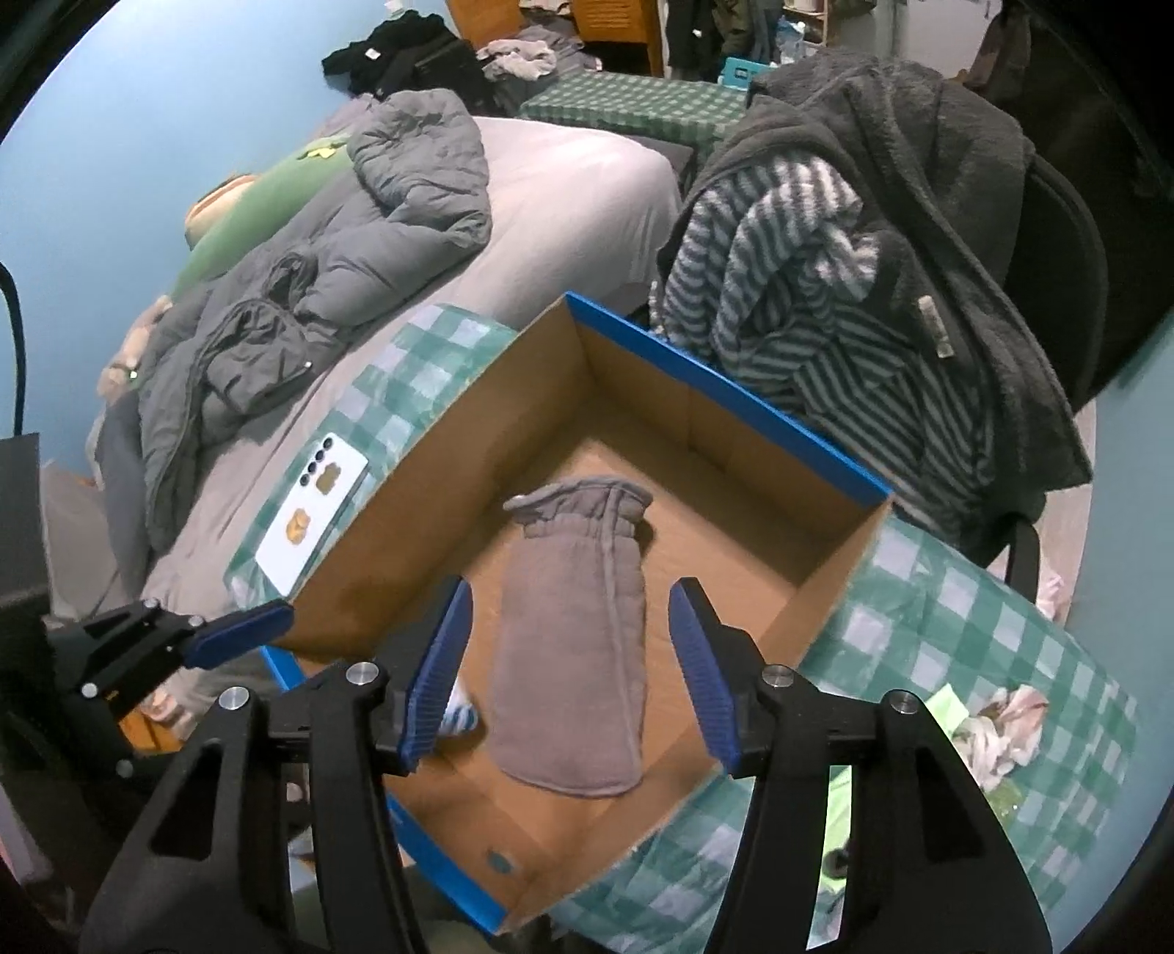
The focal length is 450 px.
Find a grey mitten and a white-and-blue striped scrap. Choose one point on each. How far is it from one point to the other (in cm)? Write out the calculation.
Grey mitten: at (569, 646), depth ≈ 24.9 cm
White-and-blue striped scrap: at (461, 718), depth ≈ 26.6 cm
Difference across the image ≈ 9.6 cm
Depth difference = 26.6 − 24.9 = 1.7 cm
Distance = √(difference across the image² + depth difference²) = √(9.6² + 1.7²) = 9.7 cm
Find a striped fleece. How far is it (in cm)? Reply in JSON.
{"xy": [778, 243], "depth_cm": 32.0}
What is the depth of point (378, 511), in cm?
25.5
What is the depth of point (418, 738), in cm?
7.0
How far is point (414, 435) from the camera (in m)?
0.39
